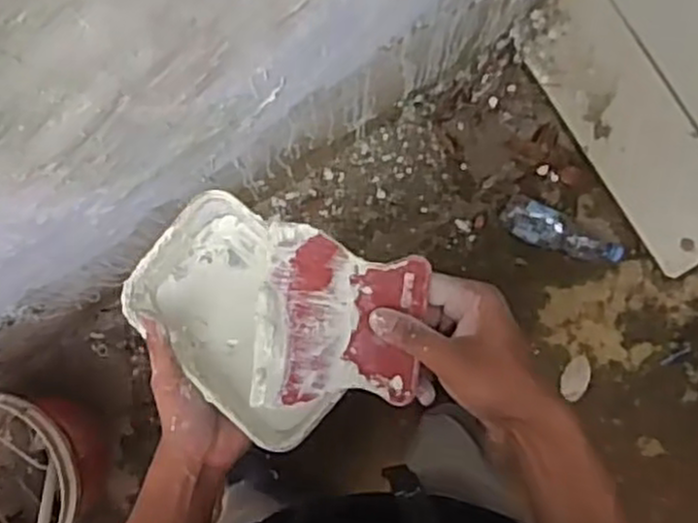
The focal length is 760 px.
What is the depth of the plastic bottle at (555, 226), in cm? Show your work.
Opposite edges: (505, 208), (620, 262)
True span ≈ 24.6 cm
Apparent span = √((620 − 505)² + (262 − 208)²) = 127 px
Distance from the camera = focal length × true span ÷ apparent span = 760 × 24.6 ÷ 127 = 147.2 cm
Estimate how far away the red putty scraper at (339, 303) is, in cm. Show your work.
Opposite edges: (299, 224), (299, 406)
True span ≈ 11.9 cm
Apparent span = 406 − 224 = 182 px
Distance from the camera = focal length × true span ÷ apparent span = 760 × 11.9 ÷ 182 = 49.7 cm
